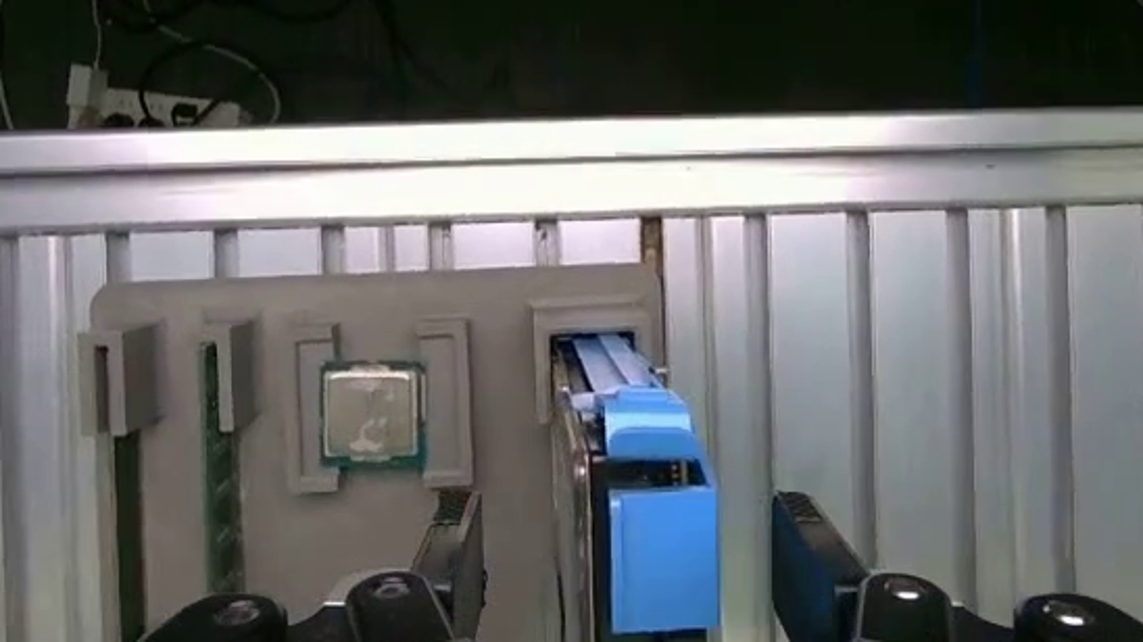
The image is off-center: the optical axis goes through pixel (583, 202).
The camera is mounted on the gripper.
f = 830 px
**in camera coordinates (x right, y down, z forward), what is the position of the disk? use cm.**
1.4, 6.6, 15.3

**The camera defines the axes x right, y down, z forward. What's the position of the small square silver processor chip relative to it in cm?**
-7.4, 7.5, 28.7

